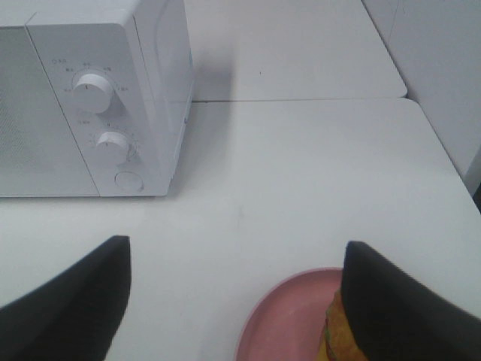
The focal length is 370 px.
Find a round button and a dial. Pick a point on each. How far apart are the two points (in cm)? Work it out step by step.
Round button: pixel (92, 92), depth ≈ 37.7 cm
Dial: pixel (114, 147), depth ≈ 42.4 cm
Gap in the image plane ≈ 5.2 cm
Depth gap = 42.4 - 37.7 = 4.7 cm
Total distance = √(gap in the image plane² + depth gap²) = √(5.2² + 4.7²) = 7.0 cm
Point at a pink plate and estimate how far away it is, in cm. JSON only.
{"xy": [282, 329], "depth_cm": 37.4}
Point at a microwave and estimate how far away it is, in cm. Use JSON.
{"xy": [98, 73], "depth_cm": 37.9}
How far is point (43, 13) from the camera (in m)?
0.369
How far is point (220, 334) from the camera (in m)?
0.380
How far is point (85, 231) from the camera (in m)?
0.484
